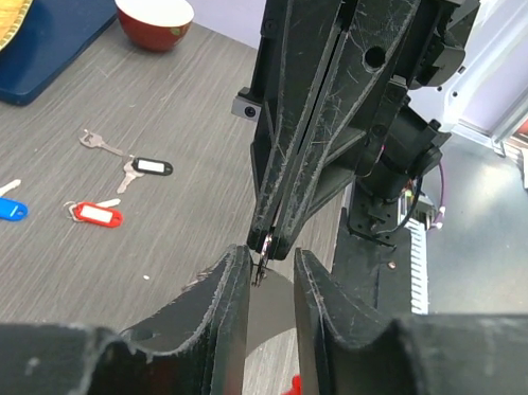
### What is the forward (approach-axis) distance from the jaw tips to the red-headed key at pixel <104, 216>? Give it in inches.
7.5 inches.

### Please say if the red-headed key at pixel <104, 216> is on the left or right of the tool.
Left.

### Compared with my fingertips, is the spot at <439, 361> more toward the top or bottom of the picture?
Bottom.

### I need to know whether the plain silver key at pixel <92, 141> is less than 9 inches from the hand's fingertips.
No.

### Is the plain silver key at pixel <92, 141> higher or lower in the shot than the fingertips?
Higher.

